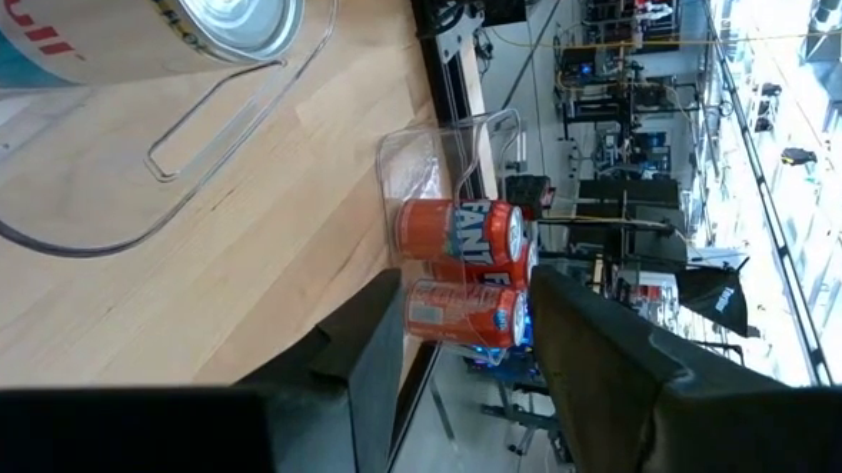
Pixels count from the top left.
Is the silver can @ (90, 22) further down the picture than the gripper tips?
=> no
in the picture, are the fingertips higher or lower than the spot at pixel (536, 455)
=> higher
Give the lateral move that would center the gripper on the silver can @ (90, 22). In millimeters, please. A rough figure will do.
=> left by 97 mm
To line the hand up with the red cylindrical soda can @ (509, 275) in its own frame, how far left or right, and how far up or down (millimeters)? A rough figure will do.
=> right by 85 mm; down by 168 mm
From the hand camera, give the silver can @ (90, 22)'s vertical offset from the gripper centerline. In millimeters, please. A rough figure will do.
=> up by 61 mm
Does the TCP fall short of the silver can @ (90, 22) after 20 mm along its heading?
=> yes
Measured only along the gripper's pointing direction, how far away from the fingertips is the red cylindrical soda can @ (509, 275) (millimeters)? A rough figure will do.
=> 330 mm
